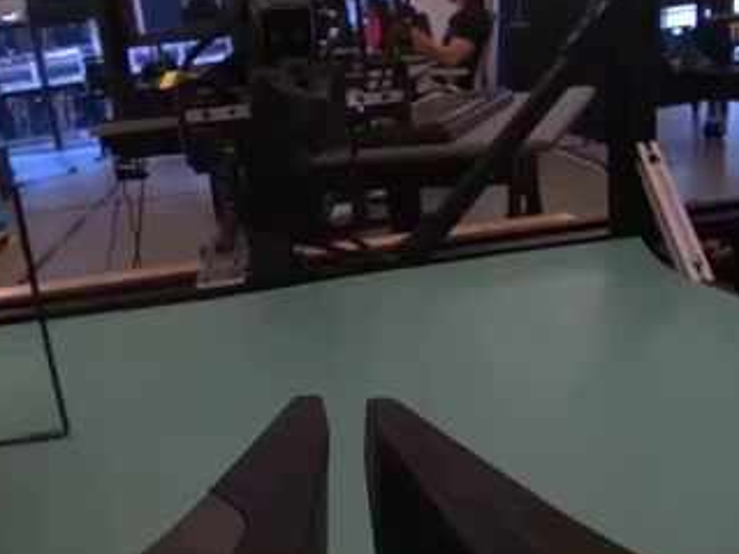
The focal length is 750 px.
does the spot at x=466, y=286 sit closer to the lens than the spot at x=24, y=86 does Yes.
Let me check the distance from the spot at x=24, y=86 to the spot at x=45, y=441. Roughly is fine. 482 cm.
what depth is the spot at x=478, y=418 at
Roughly is fine. 49 cm.
From the camera's point of view, how much farther is the spot at x=390, y=75 than the spot at x=601, y=409? Roughly is fine. 14 cm.
